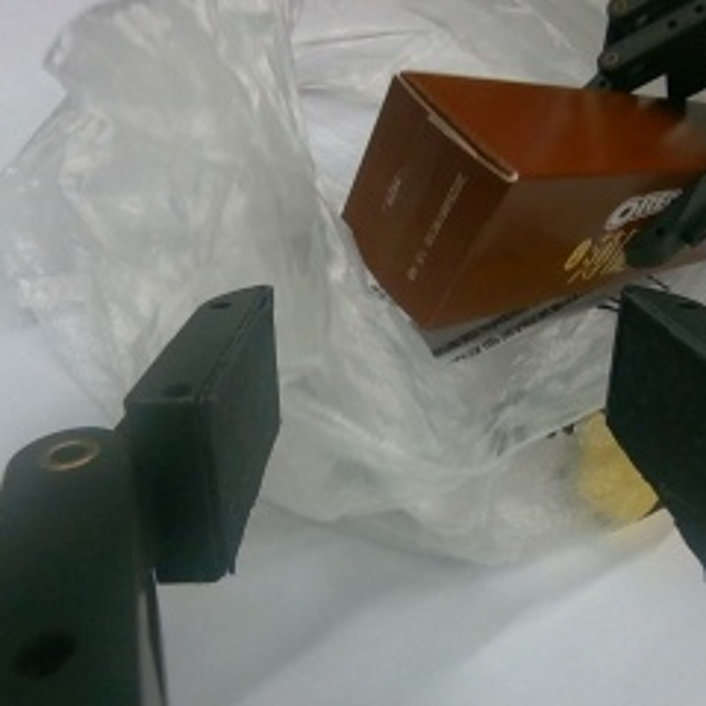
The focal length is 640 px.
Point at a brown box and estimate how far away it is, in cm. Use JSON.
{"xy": [519, 175], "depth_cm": 16.0}
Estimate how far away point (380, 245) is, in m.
0.19
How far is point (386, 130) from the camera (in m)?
0.18
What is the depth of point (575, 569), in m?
0.19
